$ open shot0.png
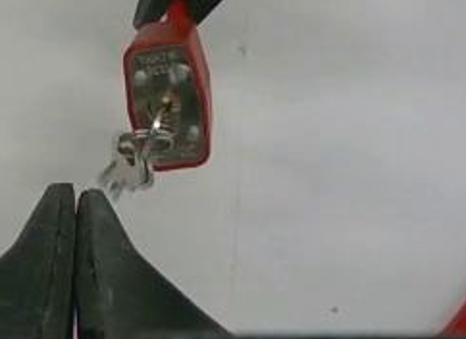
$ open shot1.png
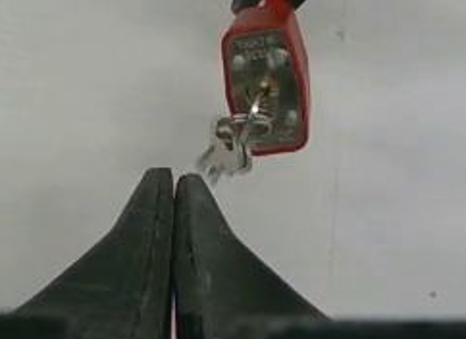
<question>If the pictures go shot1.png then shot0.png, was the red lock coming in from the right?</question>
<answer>yes</answer>
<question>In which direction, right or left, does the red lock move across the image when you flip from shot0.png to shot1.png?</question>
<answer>right</answer>
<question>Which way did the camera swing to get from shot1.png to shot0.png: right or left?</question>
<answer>right</answer>
